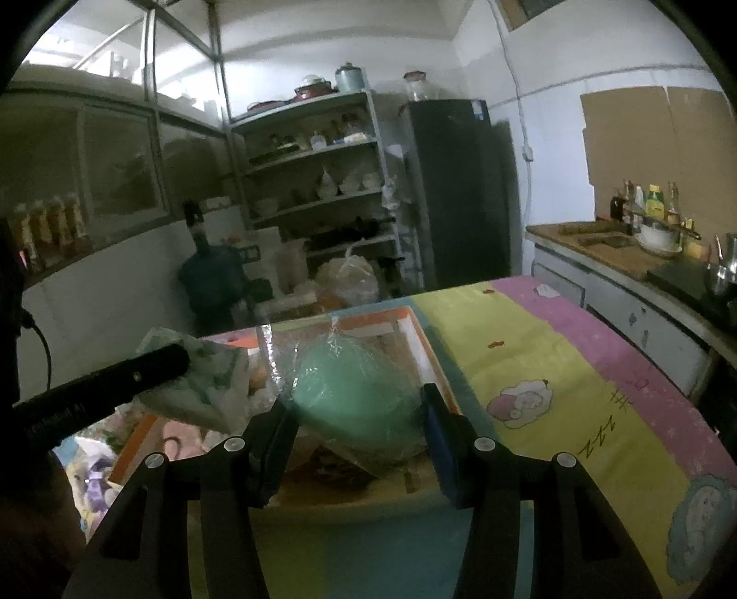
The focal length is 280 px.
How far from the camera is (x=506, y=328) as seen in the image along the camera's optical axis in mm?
298

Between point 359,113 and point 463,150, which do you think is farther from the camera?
point 359,113

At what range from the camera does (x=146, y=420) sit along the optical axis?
0.706 feet

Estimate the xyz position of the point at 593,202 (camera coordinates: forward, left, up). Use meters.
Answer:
(1.002, -1.181, 0.566)

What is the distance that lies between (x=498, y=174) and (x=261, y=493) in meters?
2.05

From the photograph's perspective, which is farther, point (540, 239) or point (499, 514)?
point (540, 239)

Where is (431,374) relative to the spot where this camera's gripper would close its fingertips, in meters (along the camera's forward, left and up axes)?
(0.108, -0.058, -0.016)

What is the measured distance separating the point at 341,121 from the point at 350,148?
346 millimetres

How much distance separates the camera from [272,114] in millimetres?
1513

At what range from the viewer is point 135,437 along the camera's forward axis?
0.629ft

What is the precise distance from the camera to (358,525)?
0.463 ft

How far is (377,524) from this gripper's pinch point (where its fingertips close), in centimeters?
9.4

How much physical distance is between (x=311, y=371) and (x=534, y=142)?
6.393ft

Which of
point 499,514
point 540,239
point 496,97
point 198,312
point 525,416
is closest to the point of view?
point 499,514

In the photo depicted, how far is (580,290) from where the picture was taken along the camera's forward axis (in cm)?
71.6

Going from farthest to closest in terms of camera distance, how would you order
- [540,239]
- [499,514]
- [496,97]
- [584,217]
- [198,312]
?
1. [496,97]
2. [584,217]
3. [198,312]
4. [540,239]
5. [499,514]

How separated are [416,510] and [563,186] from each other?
5.779 ft

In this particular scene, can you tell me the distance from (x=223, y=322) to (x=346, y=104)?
1.75 m

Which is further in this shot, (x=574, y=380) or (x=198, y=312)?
(x=198, y=312)

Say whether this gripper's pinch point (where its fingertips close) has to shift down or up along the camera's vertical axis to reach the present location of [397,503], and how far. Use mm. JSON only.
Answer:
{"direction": "down", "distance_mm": 65}

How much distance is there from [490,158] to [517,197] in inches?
15.08

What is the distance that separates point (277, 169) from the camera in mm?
1811

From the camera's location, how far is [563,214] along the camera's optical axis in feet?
4.22

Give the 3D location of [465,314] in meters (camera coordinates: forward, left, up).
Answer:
(0.349, -0.132, -0.001)

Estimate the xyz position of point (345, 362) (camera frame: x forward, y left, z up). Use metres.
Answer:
(0.103, 0.006, -0.018)

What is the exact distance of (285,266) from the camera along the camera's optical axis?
1.40 m

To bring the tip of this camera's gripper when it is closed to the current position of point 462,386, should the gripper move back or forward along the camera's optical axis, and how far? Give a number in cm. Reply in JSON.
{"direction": "forward", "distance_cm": 10.7}
